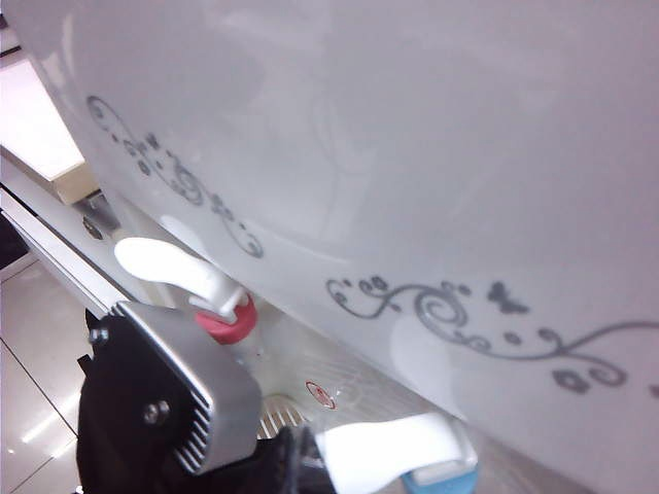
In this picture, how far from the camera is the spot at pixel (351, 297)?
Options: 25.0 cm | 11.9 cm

11.9 cm

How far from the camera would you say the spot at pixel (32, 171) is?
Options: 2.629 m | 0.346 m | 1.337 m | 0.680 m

0.346 m

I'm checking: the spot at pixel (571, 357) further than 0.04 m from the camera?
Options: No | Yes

Yes

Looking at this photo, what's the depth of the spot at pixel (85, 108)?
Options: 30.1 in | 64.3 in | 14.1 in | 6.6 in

6.6 in

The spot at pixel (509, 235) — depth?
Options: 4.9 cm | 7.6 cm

7.6 cm

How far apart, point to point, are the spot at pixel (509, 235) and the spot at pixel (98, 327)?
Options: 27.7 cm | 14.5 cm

14.5 cm

